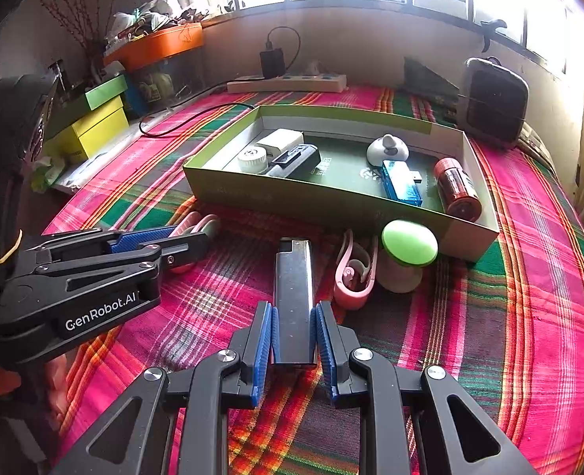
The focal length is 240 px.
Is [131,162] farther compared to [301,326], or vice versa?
[131,162]

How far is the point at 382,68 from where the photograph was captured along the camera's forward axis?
411mm

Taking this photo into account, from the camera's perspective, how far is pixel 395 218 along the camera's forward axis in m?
0.141

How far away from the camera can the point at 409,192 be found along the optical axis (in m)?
0.165

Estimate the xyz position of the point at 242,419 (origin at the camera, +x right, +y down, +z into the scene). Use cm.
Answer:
(-2.4, 8.9, 9.3)

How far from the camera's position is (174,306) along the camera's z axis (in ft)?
0.454

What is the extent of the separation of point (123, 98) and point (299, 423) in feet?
2.253

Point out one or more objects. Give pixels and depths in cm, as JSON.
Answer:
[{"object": "green round cap", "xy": [409, 244], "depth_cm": 11.9}, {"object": "silver lighter", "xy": [293, 291], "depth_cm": 12.5}]

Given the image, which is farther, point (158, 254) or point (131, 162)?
point (131, 162)

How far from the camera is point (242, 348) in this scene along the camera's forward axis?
0.082 m

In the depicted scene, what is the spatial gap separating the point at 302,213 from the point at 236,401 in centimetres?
13.0

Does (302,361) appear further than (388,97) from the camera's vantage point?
No

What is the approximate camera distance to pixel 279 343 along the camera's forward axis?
0.107 m

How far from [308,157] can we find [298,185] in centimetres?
6.0

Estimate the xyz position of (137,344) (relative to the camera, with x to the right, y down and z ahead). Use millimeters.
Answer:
(-98, 67, 121)

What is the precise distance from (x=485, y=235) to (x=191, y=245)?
18.7cm

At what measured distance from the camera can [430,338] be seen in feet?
0.367

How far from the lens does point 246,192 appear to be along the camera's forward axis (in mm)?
175
